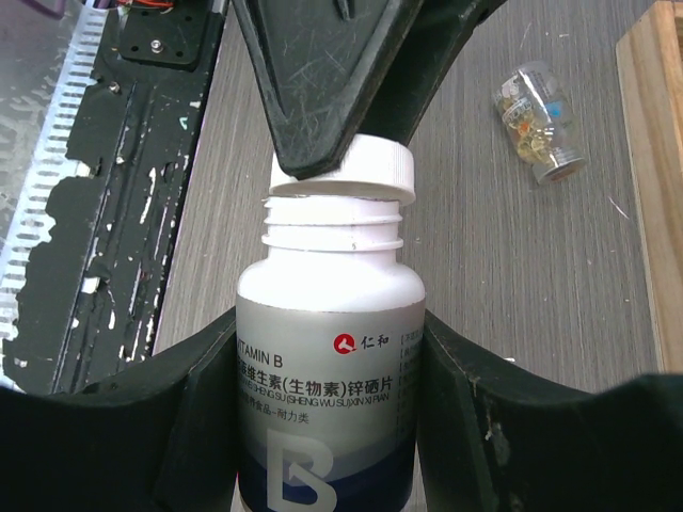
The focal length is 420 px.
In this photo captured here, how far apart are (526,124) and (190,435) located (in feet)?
1.152

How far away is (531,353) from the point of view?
32.7 centimetres

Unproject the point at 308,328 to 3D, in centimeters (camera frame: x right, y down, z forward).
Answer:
(-0.6, 1.5, 9.1)

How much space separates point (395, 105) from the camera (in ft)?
0.436

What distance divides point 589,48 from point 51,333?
54.4 centimetres

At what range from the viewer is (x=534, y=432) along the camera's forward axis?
0.049m

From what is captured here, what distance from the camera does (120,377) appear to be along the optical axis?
0.083m

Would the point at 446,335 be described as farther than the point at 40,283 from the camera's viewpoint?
No

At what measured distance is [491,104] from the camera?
0.388 meters

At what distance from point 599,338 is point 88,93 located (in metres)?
0.477

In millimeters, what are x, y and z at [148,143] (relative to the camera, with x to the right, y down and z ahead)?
(-159, -100, 354)

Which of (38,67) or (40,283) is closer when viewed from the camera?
(40,283)

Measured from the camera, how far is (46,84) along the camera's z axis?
1.185 ft

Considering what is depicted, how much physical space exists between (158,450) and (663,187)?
0.414m

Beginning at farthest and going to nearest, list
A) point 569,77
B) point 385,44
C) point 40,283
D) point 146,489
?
point 569,77
point 40,283
point 385,44
point 146,489

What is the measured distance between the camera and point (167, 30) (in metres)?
0.379

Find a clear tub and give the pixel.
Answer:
[539,121]

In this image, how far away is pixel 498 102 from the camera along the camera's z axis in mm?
363

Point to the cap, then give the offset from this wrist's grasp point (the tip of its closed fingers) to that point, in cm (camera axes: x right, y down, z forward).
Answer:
(347, 171), offset (0.5, -3.8, -5.4)
